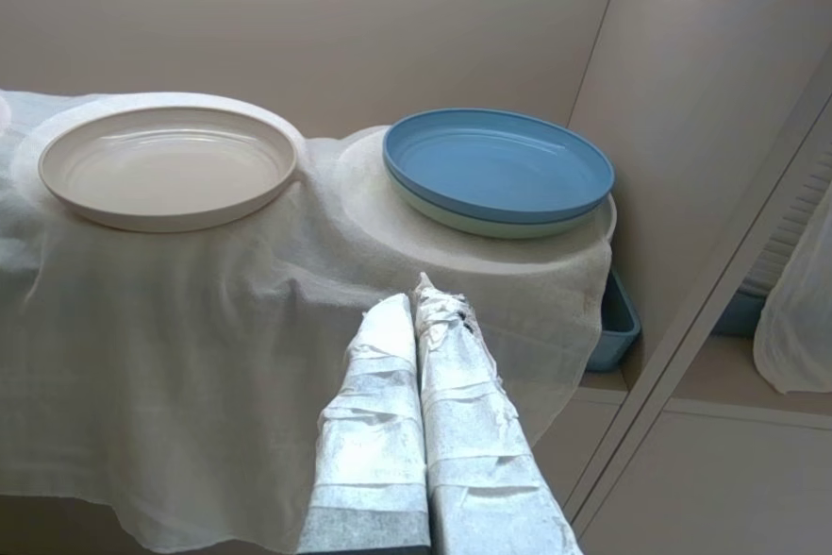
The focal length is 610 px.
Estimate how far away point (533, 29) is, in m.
0.603
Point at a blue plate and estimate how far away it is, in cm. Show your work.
Position in the image: (493, 163)
Opposite edges: (384, 153), (613, 179)
Span in the image = √((613 - 384)² + (179 - 153)²) = 230 px
Actual span ≈ 18.9 cm
Distance = focal length · actual span / span in the image = 610 · 18.9 / 230 = 50.1 cm
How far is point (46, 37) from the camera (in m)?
0.620
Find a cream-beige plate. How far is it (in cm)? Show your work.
Position in the image: (161, 171)
Opposite edges: (39, 169), (293, 169)
Span in the image = 293 - 39 = 254 px
Actual span ≈ 19.5 cm
Distance = focal length · actual span / span in the image = 610 · 19.5 / 254 = 46.8 cm
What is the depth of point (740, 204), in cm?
36.8
